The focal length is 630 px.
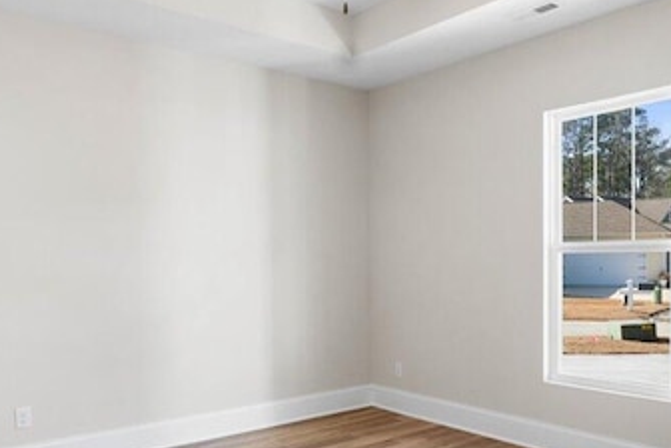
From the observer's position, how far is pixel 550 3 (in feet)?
11.7

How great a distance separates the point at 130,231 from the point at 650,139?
3394 mm

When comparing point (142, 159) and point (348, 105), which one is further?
point (348, 105)

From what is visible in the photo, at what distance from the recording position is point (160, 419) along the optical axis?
14.7 feet

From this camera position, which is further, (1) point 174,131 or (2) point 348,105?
(2) point 348,105

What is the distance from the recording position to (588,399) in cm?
376

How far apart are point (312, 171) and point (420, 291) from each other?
1335 millimetres

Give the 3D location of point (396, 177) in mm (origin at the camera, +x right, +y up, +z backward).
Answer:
(533, 398, -5301)

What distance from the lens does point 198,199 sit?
186 inches

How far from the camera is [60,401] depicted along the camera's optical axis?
4148 millimetres

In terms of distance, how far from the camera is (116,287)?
14.4 feet

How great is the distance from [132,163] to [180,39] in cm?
89

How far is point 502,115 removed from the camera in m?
4.37

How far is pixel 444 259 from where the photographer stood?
483 centimetres

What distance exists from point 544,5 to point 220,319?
3.11 meters

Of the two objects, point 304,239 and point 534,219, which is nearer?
point 534,219

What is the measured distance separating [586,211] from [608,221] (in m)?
0.18

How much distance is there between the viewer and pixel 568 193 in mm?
4069

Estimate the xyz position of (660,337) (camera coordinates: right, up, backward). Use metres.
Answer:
(1.93, -0.67, -3.51)

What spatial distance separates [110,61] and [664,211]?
364 cm

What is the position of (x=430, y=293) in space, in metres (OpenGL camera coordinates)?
(0.77, -0.55, -4.96)
